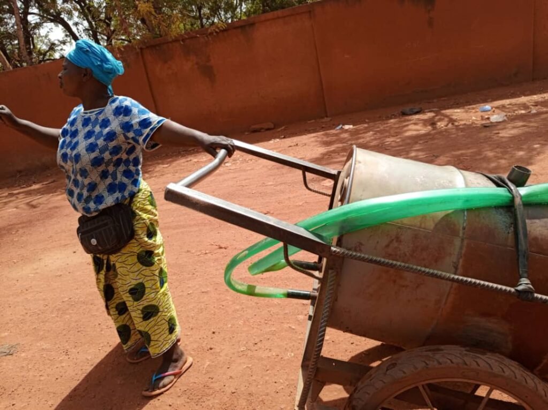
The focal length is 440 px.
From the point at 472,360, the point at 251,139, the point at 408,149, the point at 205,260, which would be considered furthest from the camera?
the point at 251,139

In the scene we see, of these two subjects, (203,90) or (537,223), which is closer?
(537,223)

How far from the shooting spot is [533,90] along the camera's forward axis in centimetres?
784

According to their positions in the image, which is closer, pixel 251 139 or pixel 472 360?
pixel 472 360

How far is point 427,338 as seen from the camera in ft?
5.00

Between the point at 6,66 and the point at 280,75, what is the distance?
6219 millimetres

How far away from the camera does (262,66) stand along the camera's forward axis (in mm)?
8703

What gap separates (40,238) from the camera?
5.02m

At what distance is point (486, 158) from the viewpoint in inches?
187

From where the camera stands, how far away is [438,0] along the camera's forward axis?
8.07 m

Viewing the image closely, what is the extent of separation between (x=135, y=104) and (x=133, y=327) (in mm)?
1324

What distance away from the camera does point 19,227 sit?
18.5 feet

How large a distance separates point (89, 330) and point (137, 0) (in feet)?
24.1

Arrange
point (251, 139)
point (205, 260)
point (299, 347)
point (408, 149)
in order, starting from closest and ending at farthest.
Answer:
point (299, 347), point (205, 260), point (408, 149), point (251, 139)

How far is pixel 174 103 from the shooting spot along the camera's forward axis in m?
9.05

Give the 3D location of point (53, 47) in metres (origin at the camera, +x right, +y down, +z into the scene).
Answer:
(-6.78, -4.83, 13.48)

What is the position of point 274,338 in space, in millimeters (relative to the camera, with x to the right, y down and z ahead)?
(2, 798, 2629)

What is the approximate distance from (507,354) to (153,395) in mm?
1778

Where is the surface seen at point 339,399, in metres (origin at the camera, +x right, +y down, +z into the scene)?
(0.32, 0.96, 2.16)

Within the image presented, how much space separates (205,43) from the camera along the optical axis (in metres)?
8.65

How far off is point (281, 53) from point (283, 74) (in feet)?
1.26

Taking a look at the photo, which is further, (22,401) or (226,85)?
(226,85)

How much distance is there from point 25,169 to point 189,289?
7641 millimetres
